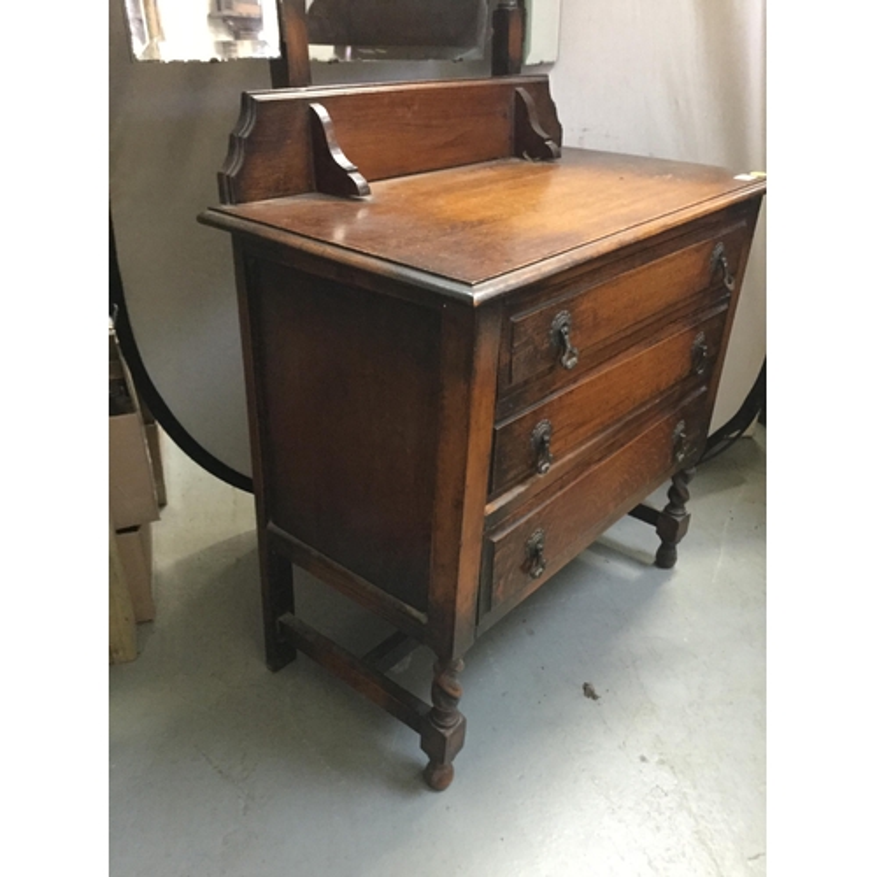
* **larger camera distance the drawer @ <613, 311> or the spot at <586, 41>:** The spot at <586, 41>
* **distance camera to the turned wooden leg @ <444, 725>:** 1.9 metres
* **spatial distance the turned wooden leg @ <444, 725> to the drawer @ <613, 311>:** 0.7 metres
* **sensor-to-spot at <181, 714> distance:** 2.0 metres
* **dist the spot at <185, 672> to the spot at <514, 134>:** 1.1 metres
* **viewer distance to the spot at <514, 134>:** 2.1 metres
